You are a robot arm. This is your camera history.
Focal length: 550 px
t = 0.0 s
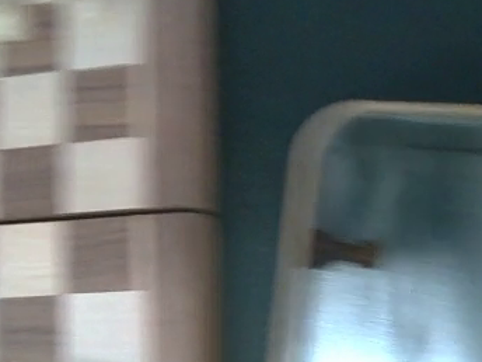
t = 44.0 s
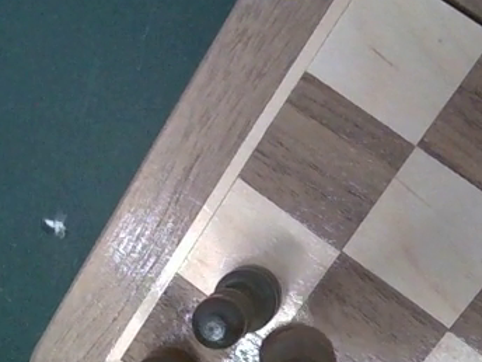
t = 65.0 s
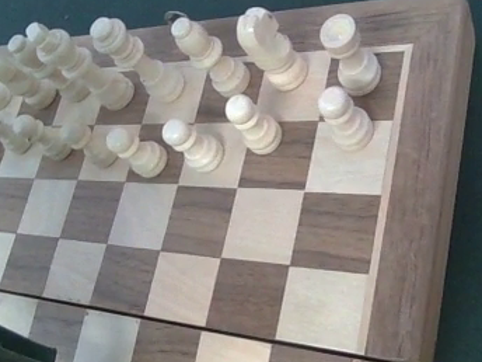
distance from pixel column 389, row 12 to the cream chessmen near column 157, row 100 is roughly 113 mm
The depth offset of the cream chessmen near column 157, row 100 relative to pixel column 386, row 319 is 91 mm.
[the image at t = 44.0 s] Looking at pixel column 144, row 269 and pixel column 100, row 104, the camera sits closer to pixel column 144, row 269.
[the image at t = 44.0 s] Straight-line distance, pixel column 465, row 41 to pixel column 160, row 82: 88 mm.
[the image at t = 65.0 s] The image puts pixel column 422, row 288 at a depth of 174 mm.
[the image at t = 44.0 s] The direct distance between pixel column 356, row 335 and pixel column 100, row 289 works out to 69 mm.
